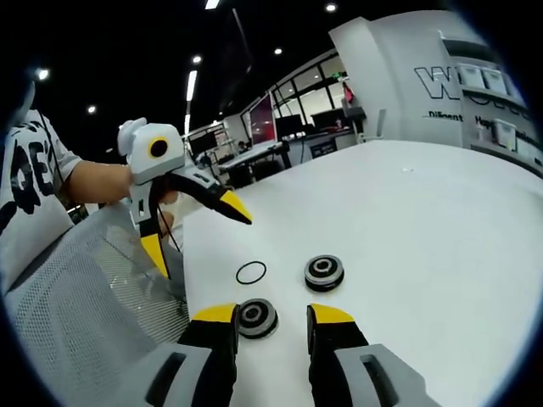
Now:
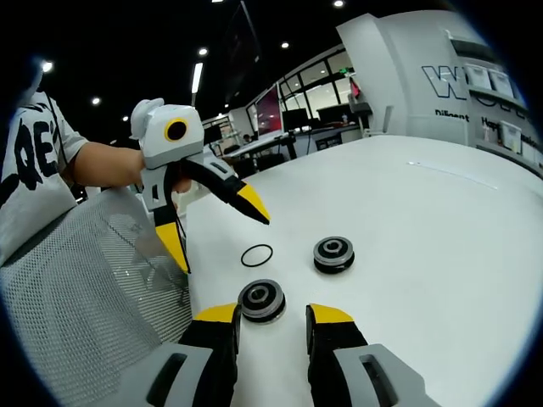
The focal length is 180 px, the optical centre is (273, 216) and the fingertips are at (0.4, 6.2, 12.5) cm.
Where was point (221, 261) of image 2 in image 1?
[217, 277]
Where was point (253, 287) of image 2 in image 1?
[247, 306]
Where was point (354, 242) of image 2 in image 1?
[344, 259]
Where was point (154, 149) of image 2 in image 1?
[140, 166]
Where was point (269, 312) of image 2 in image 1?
[263, 329]
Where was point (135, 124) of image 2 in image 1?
[121, 143]
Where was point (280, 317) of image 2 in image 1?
[274, 332]
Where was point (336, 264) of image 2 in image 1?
[326, 283]
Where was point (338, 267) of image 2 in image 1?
[328, 286]
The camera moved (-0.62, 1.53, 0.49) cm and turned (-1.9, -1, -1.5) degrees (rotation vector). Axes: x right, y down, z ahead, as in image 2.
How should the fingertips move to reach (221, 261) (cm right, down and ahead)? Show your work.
Same point in image 1: (217, 277)
Lens distortion: small
With the camera's turn undone = (217, 277) rotated by (1.9, 1, 1.5) degrees = (220, 269)
Shift in y = 269 - 261 = 8 px, too small to triangulate
Depth: about 24.0 cm
Right of the camera: about -7.2 cm
Down from the camera: about 6.4 cm
Offset = (right, down, depth) - fingertips = (-7.2, 6.4, 24.0) - (0.4, 6.2, 12.5) = (-7.6, 0.2, 11.5) cm
Between the fingers? no
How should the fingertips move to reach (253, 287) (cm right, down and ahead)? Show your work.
Same point in image 1: (247, 306)
Lens distortion: too large to triangulate
Depth: about 15.9 cm
Right of the camera: about -1.9 cm
Down from the camera: about 6.7 cm
Offset = (right, down, depth) - fingertips = (-1.9, 6.7, 15.9) - (0.4, 6.2, 12.5) = (-2.3, 0.5, 3.4) cm
Between the fingers? no
